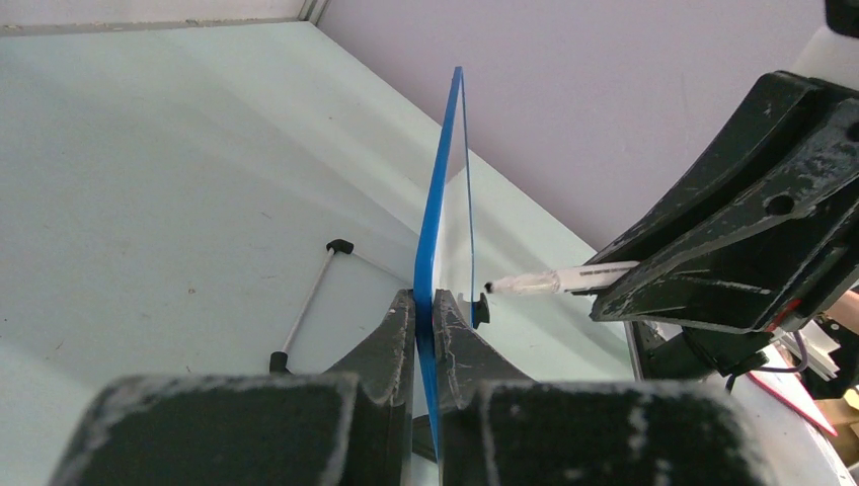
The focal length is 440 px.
(1) Relative to the hand, does the marker at x=592, y=277 fall on the left or right?
Solution: right
(2) How far in the gripper's pointing direction does the marker at x=592, y=277 lie beyond the fingertips? In millimetres, please. Just the number.
Solution: 24
